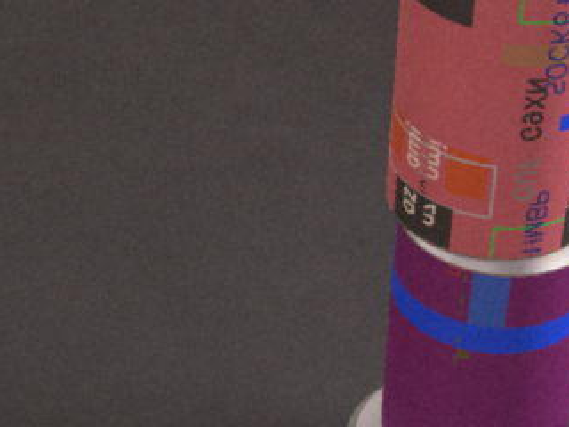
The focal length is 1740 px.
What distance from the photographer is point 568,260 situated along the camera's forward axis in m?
0.599

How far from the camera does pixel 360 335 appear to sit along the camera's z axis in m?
0.785

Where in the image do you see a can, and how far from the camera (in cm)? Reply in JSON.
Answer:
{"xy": [504, 88], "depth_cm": 54.6}

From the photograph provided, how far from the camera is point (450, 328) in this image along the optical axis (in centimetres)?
61.2

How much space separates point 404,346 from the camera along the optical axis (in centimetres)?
63.6

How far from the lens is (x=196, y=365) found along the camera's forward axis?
30.15 inches
